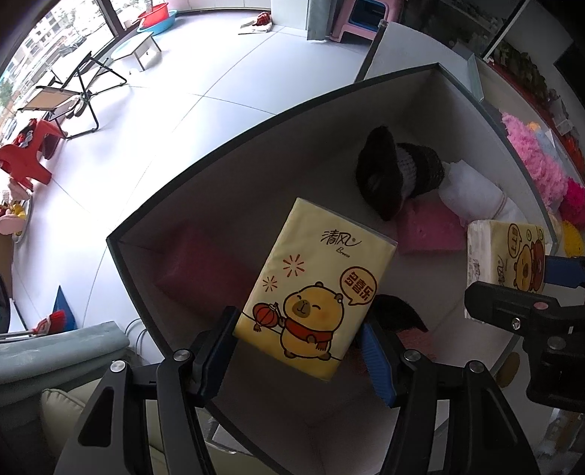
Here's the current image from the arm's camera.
(1) depth check: the point at (130, 405) beyond the point at (190, 337)?
Solution: Nope
(2) Is the point at (325, 328) more distant from the camera than 57mm?
Solution: Yep
(3) In terms of distance to the camera, which is greater: the point at (325, 254) or the point at (224, 97)?
Solution: point at (224, 97)
(4) Under 200mm from the camera, the point at (340, 132)?
Solution: Yep
(5) Along the viewing direction, how far away is the point at (216, 66) in mm?
Solution: 941
